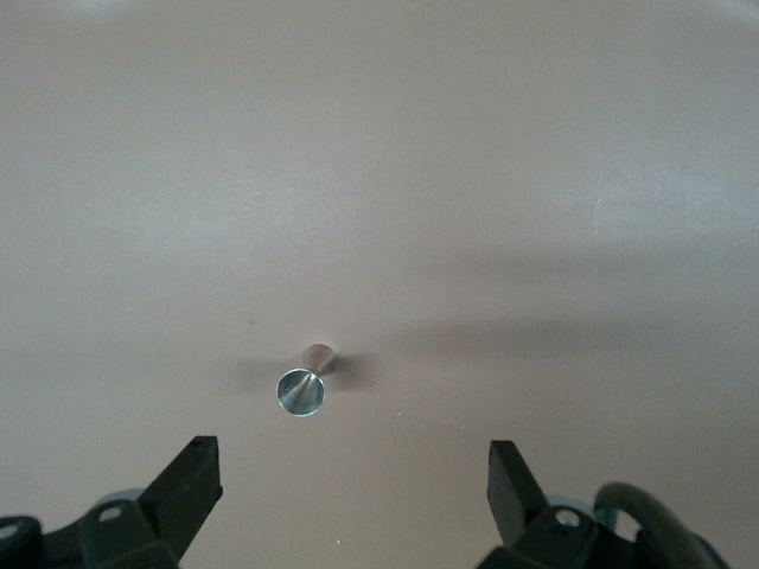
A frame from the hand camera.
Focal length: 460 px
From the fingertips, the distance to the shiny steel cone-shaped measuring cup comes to 33.6cm.
